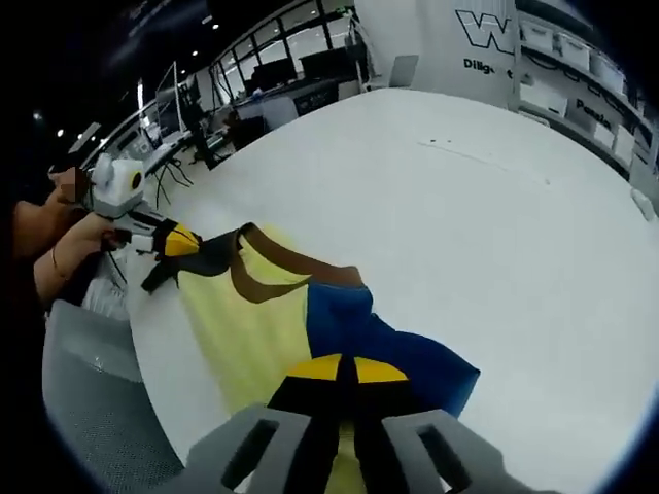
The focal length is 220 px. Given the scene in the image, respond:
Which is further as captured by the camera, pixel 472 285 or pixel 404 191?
pixel 404 191

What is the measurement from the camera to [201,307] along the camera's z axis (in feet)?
0.607

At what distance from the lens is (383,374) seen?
0.288 ft

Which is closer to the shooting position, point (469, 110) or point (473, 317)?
point (473, 317)

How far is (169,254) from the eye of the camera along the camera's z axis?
21.4 centimetres

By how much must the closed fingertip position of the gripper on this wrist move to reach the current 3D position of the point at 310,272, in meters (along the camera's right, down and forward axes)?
(-0.037, -0.043, 0.054)

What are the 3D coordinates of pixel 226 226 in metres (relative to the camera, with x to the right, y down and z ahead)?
(-0.170, -0.045, 0.287)

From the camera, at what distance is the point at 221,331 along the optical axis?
16.4 centimetres

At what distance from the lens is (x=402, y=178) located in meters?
0.276

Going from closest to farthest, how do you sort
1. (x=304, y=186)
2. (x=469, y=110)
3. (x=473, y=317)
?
(x=473, y=317) < (x=304, y=186) < (x=469, y=110)

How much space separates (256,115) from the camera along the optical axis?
1895 mm

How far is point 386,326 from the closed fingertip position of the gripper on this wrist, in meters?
0.031

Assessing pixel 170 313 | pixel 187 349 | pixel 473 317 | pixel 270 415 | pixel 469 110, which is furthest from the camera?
pixel 469 110

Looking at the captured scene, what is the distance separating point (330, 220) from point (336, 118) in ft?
1.445

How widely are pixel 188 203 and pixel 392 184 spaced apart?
0.429 metres

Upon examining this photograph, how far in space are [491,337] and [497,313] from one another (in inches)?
0.89

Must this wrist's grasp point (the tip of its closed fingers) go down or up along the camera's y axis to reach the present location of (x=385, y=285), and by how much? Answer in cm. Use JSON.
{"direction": "up", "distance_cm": 3.1}

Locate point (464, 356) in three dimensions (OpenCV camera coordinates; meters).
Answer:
(0.093, 0.075, 0.132)

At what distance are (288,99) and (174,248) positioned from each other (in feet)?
6.584

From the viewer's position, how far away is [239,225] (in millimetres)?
281

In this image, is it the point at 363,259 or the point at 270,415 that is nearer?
the point at 270,415

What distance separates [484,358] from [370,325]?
96mm

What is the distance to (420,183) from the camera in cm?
26.3

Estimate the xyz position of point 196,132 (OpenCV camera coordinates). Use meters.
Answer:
(-0.487, -0.421, 0.517)

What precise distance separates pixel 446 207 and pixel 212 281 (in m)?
0.273

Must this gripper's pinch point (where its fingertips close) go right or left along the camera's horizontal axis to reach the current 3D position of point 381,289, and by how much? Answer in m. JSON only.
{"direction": "right", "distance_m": 0.023}

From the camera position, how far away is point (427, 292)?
0.169 meters
